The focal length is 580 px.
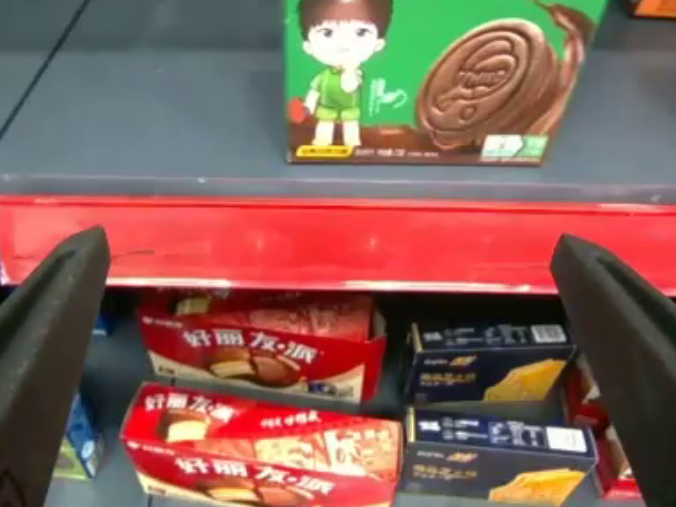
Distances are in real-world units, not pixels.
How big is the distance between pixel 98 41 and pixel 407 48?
8.44 inches

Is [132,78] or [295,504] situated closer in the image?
[132,78]

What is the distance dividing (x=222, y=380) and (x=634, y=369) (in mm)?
548

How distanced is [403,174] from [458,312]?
1.213 feet

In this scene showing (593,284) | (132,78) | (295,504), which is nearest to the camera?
(593,284)

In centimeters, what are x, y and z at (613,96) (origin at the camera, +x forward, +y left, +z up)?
(29.3, -13.3, 7.7)

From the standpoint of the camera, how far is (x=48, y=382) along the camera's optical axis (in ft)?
0.285

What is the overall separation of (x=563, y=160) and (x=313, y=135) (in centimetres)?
10.8

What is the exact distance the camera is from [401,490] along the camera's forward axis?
0.528 metres

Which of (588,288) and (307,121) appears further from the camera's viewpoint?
(307,121)

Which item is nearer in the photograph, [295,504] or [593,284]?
[593,284]

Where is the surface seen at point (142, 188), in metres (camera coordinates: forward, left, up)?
(0.252, 0.087, 0.029)

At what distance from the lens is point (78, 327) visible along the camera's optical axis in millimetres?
100

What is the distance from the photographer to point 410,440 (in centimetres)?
48.0

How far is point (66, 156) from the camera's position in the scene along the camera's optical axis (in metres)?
0.260

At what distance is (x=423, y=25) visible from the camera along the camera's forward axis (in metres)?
0.210

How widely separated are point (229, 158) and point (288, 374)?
0.366 metres

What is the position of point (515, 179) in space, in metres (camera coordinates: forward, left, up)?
(0.247, -0.073, 0.031)

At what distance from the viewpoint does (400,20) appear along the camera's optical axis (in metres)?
0.208

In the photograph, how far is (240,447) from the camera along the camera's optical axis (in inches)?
18.63

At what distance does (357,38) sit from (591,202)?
0.120 metres

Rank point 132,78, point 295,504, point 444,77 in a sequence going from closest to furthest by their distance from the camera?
point 444,77 → point 132,78 → point 295,504

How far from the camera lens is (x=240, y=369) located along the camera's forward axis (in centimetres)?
58.9
